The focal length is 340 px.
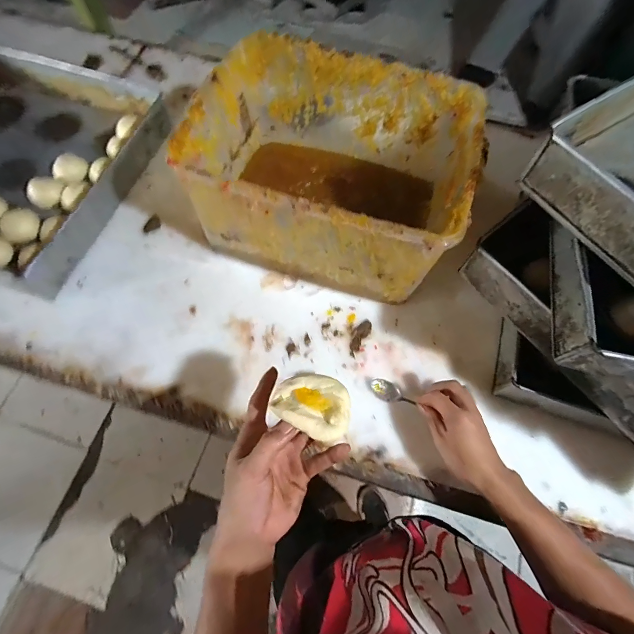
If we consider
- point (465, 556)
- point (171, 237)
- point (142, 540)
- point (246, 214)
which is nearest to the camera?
point (465, 556)

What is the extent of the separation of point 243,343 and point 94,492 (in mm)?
1113

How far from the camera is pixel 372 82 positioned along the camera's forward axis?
515 mm

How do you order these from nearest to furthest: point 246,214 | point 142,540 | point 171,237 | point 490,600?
point 490,600, point 246,214, point 171,237, point 142,540

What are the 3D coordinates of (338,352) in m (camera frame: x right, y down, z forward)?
(0.032, 0.053, 0.509)

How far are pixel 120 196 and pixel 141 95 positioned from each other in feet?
0.667

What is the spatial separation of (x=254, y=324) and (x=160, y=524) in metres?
1.051

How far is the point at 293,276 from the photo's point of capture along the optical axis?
548 millimetres

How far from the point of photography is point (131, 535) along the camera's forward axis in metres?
1.164

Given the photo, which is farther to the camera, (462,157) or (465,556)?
(462,157)

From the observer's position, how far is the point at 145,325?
0.507 m

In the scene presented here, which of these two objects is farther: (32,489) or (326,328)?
(32,489)

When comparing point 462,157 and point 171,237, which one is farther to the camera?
point 171,237

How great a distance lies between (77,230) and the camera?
0.533 meters

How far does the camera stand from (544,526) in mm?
360

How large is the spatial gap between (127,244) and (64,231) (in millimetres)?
84

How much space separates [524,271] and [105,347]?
1.940 ft

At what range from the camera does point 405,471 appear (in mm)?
451

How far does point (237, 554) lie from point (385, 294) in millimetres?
363

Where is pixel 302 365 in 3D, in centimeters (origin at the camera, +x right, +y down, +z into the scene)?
(-2.2, 7.1, 49.7)

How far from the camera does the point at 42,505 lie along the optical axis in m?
1.321

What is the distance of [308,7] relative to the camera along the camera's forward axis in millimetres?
2134

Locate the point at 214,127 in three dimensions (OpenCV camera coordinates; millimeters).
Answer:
(-144, -266, 480)
